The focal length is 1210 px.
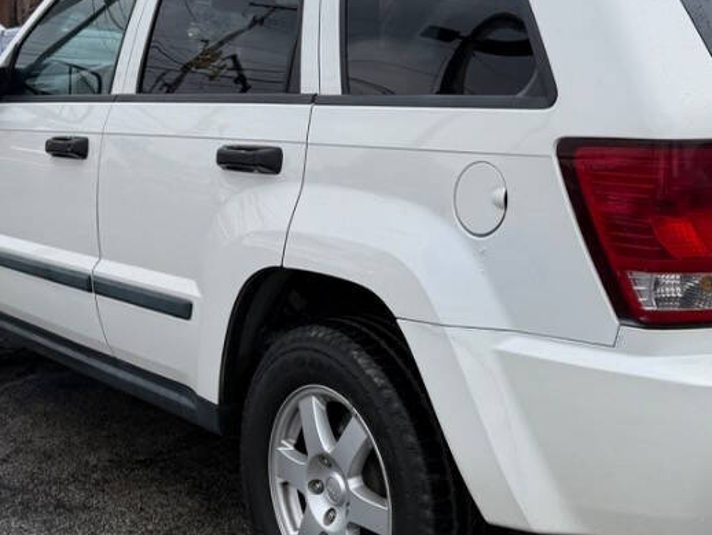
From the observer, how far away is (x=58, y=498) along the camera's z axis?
4142 mm

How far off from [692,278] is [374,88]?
951 millimetres

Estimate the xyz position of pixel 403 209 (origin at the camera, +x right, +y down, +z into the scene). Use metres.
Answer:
(0.11, -0.13, 2.73)

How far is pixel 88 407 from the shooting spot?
16.8 feet

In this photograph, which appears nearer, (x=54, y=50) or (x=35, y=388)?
(x=54, y=50)

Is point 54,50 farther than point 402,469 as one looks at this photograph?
Yes

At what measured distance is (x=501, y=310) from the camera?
250 centimetres

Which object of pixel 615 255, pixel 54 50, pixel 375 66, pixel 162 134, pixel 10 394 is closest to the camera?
pixel 615 255

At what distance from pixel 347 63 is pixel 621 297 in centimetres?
103

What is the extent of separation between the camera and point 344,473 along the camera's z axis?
296cm

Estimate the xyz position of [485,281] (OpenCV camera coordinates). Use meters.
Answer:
(0.27, 0.03, 2.53)

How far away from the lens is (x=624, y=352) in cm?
234

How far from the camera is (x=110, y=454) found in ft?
15.0

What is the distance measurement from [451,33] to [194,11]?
1.20 metres

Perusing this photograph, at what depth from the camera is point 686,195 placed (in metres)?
2.29

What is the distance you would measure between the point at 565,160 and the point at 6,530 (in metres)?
2.35

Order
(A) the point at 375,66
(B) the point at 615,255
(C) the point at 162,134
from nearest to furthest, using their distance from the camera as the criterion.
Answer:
(B) the point at 615,255
(A) the point at 375,66
(C) the point at 162,134

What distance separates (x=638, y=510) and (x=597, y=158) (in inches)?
27.8

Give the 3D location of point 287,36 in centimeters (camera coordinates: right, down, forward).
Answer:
(-18, -62, 322)

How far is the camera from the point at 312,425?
3.05 m

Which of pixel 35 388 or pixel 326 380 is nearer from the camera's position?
pixel 326 380

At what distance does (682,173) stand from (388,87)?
0.84m

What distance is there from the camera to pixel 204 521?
3937 millimetres
